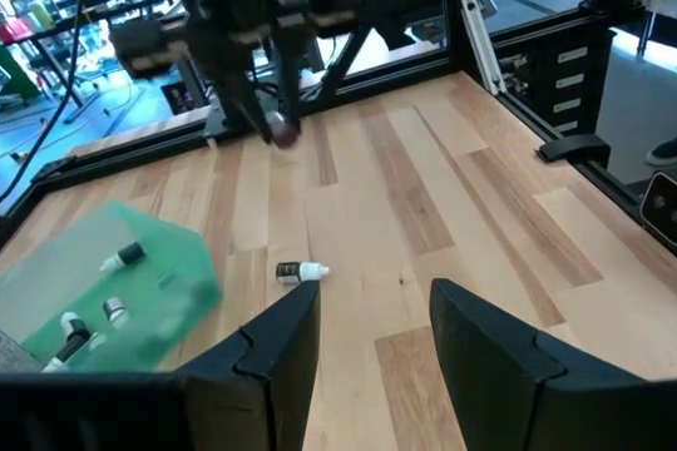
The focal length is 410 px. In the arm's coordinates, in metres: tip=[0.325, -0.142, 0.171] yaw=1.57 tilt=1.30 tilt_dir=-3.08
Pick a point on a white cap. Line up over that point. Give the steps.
White cap: at (302, 271)
Going straight down, the gripper lands: below the picture
Error right in the picture ≈ -0.080 m
Error up in the picture ≈ 0.197 m
Picture right, in the arm's axes = (cos(yaw), sin(yaw)) = (cos(1.57), sin(1.57)) = (0.001, 1.000)
Picture up, in the arm's axes = (-sin(yaw), cos(yaw)) = (-1.000, 0.001)
Move = error right * picture right + error up * picture up = -0.080 * (0.001, 1.000) + 0.197 * (-1.000, 0.001) = (-0.197, -0.080) m
Goal = tip + move = (0.325, -0.142) + (-0.197, -0.080) = (0.128, -0.222) m
Distance to move = sqrt((-0.197)^2 + (-0.080)^2) = 0.213 m
Lined up before the move (within 0.02 m)? 0.213 >= 0.02, so no
